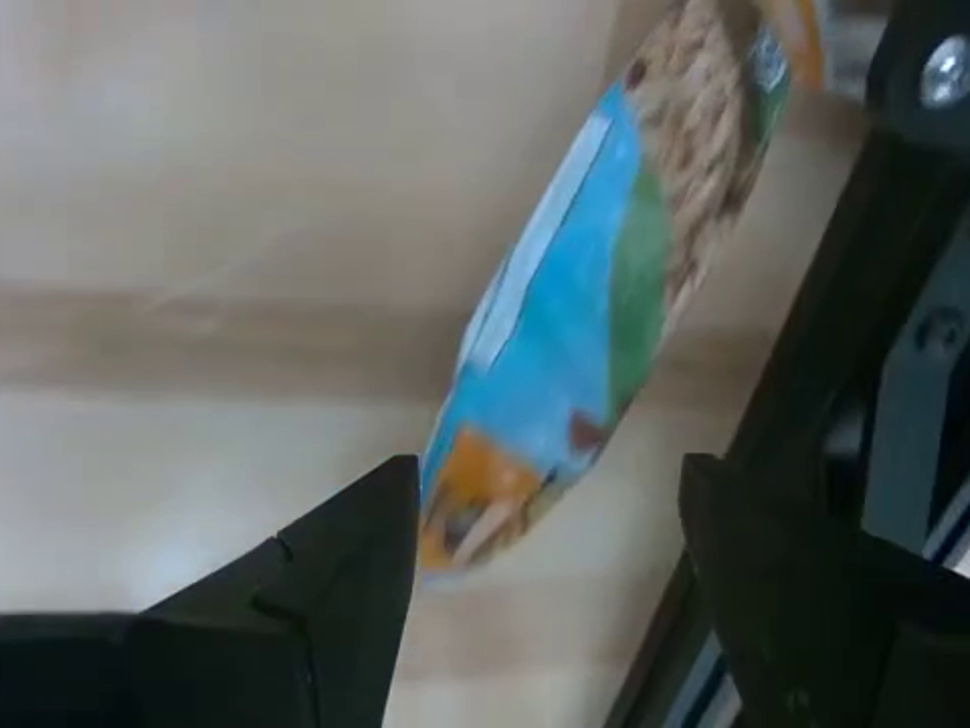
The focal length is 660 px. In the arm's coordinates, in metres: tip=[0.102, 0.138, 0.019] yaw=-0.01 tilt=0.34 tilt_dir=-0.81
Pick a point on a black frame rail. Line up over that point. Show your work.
Black frame rail: at (932, 385)
Spot straight below the gripper: (514, 402)
Offset right in the image ≈ 0.097 m
Offset up in the image ≈ -0.009 m (measured in the arm's xy plane; from this camera angle, the point appears above the landing spot)
Image right, in the arm's axes = (cos(yaw), sin(yaw)) = (cos(-0.01), sin(-0.01)) = (1.000, -0.010)
Image up, in the arm's axes = (-sin(yaw), cos(yaw)) = (0.010, 1.000)
Move = offset right × image right + offset up × image up = 0.097 × (1.000, -0.010) + (-0.009) × (0.010, 1.000) = (0.097, -0.010) m
Target = tip + move = (0.102, 0.138) + (0.097, -0.010) = (0.199, 0.128) m
Distance to move = √(0.097² + (-0.010)²) = 0.098 m
Lined up to begin with (within 0.02 m)? 0.098 ≥ 0.02, so no
